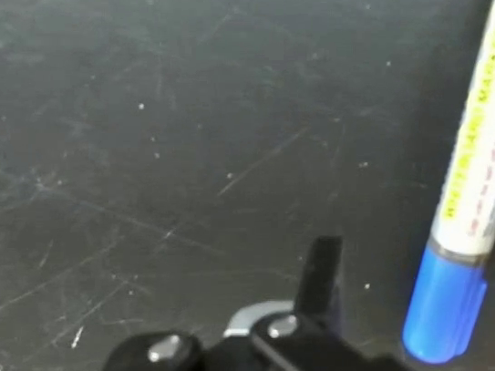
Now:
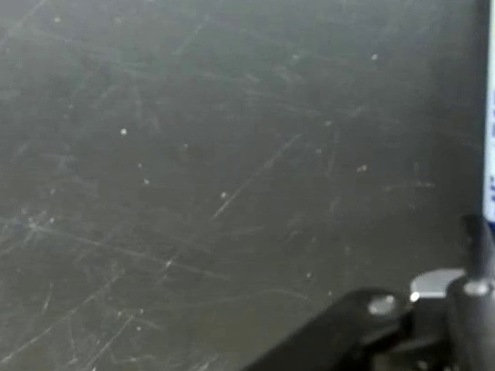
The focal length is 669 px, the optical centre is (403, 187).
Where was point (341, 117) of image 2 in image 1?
[350, 115]
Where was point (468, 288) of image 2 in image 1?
on the gripper
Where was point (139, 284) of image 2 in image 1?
[136, 251]
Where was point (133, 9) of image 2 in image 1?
out of view
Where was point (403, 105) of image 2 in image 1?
[408, 111]
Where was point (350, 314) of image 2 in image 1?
on the gripper
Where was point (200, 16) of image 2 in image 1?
[229, 7]
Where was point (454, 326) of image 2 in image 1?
on the gripper
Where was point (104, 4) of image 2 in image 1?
out of view
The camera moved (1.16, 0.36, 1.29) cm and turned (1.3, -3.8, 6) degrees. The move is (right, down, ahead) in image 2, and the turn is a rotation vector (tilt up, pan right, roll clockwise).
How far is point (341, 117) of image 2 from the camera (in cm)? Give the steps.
Same point in image 1: (350, 115)
Lens distortion: small
Corrected for the turn = (350, 115) rotated by (-1.3, 3.8, -6) degrees = (388, 134)
Disparity in x = 388 - 341 = 47 px
Pixels from centre = 388 - 403 = -15 px
Depth = (focal length * move right - pixels from centre * move ahead) / disparity = (669 * 1.16 - (-15) * 1.29) / 47 = (776.04 - (-19.35)) / 47 = 795.39 / 47 = 16.9 cm
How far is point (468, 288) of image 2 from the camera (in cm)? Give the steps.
Same point in image 1: it moves with the camera, so can't triangulate
Estimated depth ~ 12.7 cm
